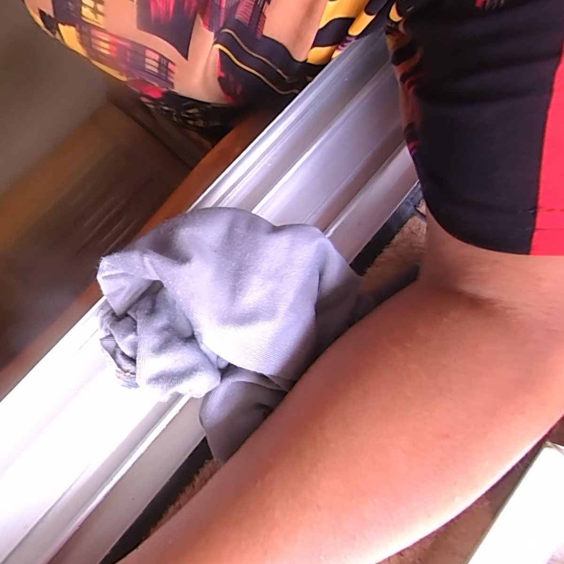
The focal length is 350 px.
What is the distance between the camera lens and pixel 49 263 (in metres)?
0.917

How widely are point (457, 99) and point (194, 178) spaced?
0.599 feet

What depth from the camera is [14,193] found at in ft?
3.336

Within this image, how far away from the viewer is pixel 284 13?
0.617 ft

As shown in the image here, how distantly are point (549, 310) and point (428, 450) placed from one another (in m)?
0.065

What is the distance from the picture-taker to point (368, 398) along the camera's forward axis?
126mm

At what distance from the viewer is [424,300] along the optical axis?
144mm

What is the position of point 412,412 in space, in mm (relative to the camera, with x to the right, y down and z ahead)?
(44, 44, 119)

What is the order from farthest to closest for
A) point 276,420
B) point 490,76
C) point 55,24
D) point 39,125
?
point 39,125 → point 55,24 → point 276,420 → point 490,76

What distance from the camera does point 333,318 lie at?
0.604 ft

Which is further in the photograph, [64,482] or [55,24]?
[55,24]

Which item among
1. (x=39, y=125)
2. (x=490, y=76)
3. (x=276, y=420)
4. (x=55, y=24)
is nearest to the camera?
(x=490, y=76)

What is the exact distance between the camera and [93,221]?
943 millimetres

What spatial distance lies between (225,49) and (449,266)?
0.652 ft

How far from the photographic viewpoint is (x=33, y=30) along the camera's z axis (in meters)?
1.483

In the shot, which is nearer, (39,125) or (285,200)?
(285,200)

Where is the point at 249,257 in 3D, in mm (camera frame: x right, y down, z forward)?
(-14, -11, 153)

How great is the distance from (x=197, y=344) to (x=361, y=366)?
0.072 m

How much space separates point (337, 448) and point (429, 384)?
1.53 inches

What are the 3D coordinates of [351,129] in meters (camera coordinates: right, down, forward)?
(0.042, -0.092, 0.213)

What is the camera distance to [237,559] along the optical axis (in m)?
0.122

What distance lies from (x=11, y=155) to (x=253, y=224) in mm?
1796

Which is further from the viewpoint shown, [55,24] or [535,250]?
[55,24]
